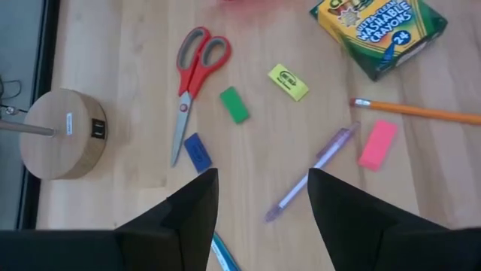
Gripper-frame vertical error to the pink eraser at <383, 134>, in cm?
Move 2.3 centimetres down.
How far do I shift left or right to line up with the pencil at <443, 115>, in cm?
It's 17.9 centimetres to the right.
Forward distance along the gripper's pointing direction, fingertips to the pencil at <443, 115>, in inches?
4.9 inches along the approach axis.
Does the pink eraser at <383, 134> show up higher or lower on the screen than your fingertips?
In the image, the pink eraser at <383, 134> appears higher than the fingertips.
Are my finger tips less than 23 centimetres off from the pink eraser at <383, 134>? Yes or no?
yes
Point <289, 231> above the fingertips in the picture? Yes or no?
No.
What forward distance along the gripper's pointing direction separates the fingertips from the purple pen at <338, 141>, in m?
About 0.139 metres, forward only.
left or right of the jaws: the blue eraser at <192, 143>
Left for the blue eraser at <192, 143>.
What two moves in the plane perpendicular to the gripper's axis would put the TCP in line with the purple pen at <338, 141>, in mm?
The in-plane displacement from the gripper axis to the purple pen at <338, 141> amounts to 89 millimetres to the right and 35 millimetres down.
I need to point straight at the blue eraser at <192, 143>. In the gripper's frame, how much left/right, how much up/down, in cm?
Move the gripper 7.4 centimetres to the left and 5.8 centimetres down.
